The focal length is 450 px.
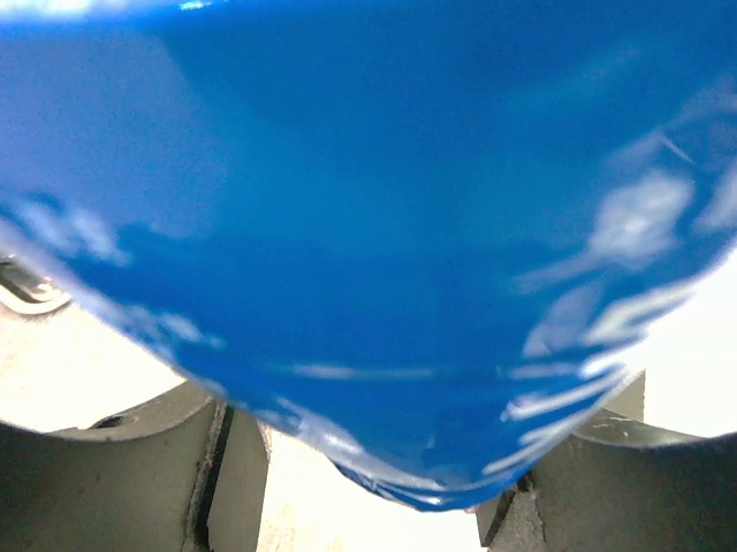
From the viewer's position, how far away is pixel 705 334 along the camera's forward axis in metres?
0.512

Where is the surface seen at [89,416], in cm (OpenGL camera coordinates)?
(-25.7, -12.5, -40.1)

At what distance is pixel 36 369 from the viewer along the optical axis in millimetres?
419

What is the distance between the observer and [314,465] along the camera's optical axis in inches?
15.63

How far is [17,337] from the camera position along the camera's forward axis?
17.07 inches

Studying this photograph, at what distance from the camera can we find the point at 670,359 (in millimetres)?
490

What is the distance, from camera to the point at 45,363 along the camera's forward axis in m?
0.422

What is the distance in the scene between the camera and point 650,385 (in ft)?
1.537

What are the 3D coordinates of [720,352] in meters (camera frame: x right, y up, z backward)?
(0.386, -0.083, -0.499)

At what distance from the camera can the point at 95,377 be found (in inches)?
16.53

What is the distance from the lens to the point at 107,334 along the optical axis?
44.4cm

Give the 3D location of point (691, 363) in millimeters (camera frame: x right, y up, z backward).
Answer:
(345, -94, -487)
